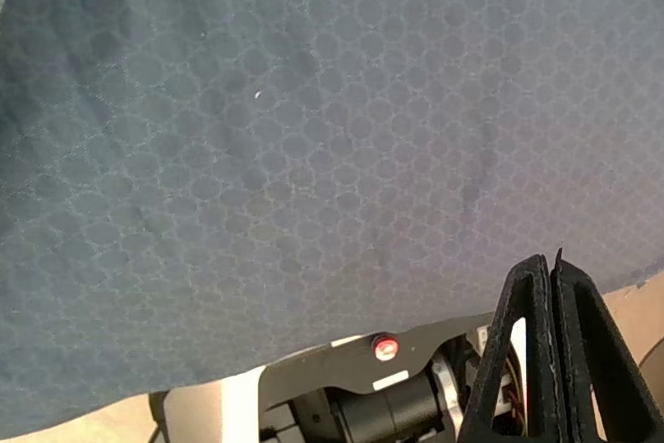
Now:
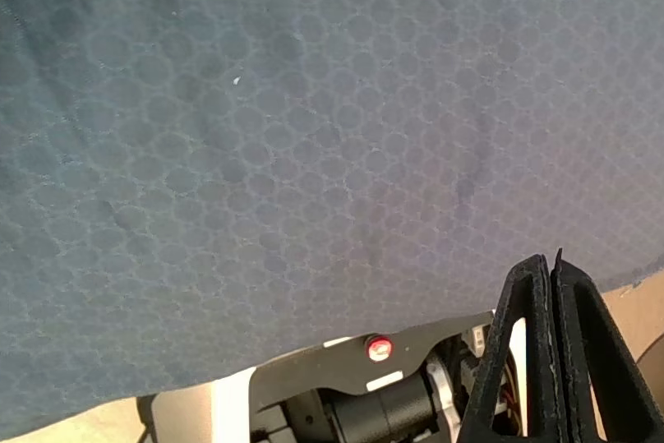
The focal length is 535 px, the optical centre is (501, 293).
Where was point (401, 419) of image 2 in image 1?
[407, 418]
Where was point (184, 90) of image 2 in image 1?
[210, 105]
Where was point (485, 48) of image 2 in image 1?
[489, 61]
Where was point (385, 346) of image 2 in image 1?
[392, 346]
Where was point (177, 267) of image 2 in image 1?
[200, 268]
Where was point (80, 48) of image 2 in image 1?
[118, 67]
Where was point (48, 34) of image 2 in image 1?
[89, 56]
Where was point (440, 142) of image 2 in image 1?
[446, 150]
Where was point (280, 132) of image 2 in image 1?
[297, 142]
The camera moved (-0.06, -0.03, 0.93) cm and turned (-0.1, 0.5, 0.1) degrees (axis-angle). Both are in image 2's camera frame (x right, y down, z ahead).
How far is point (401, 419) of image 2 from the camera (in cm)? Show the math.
Same point in image 1: (407, 418)
Lens distortion: small
Corrected for the turn = (407, 418) rotated by (0.1, -0.5, -0.1) degrees = (402, 417)
Shift in y = 417 - 419 = -2 px, too small to triangulate
Depth ≈ 69.4 cm
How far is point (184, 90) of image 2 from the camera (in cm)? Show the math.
Same point in image 1: (210, 105)
Lens distortion: small
Corrected for the turn = (210, 105) rotated by (0.1, -0.5, -0.1) degrees = (203, 104)
Shift in x = 203 - 184 = 19 px
Pixels from centre = 203 - 501 = -298 px
Depth = (focal length · move right - pixels from centre · move ahead) / shift = (535 · (-0.06) - (-298) · 0.93) / 19 = (-32.1 - (-277.14)) / 19 = 245.04 / 19 = 12.9 cm
